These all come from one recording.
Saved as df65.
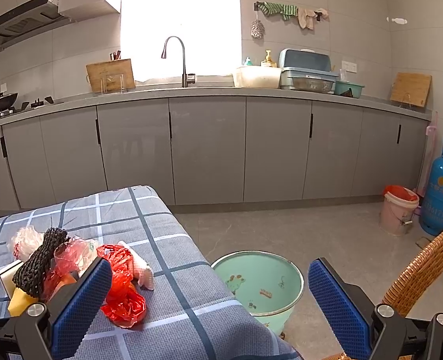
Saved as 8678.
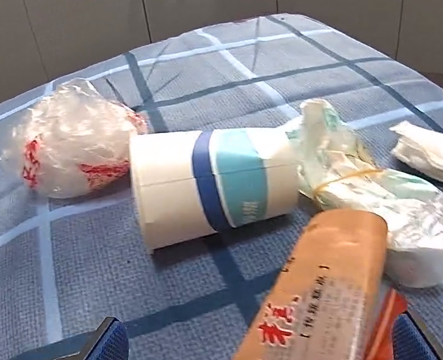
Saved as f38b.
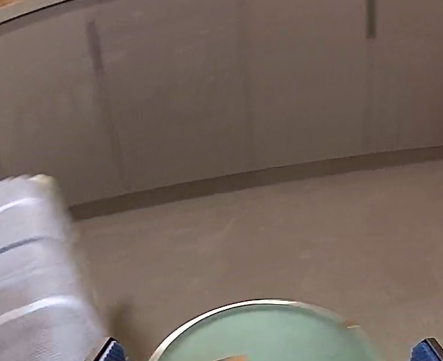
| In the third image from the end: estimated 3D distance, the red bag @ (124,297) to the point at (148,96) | 1.2 metres. |
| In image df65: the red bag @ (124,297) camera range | 0.3 metres. |
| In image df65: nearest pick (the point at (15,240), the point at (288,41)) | The point at (15,240). |
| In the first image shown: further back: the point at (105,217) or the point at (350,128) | The point at (350,128). |
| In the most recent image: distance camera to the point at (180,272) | 1.0 metres. |
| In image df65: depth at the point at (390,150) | 1.5 metres. |
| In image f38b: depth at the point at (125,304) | 1.0 metres. |
